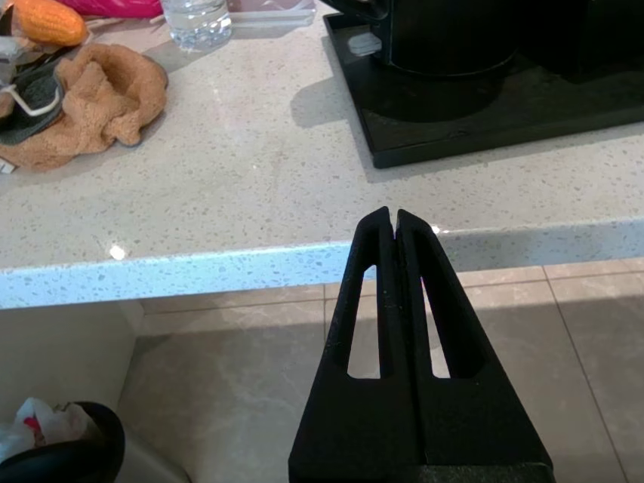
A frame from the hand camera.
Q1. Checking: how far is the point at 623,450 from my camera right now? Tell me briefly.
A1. Maybe 977 mm.

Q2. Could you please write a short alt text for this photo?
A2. A black two-fingered gripper points toward a pale speckled counter holding a brown cloth, a clear container and a black tray, with a tiled floor below.

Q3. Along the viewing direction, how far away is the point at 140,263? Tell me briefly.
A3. Roughly 324 mm from the viewpoint.

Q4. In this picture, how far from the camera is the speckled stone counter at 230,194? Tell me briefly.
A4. Depth: 355 mm.

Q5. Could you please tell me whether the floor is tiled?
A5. Yes, the floor is covered in tiles.

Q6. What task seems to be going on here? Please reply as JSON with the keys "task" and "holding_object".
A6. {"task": "unclear; the gripper is positioned at the edge of a counter", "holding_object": false}

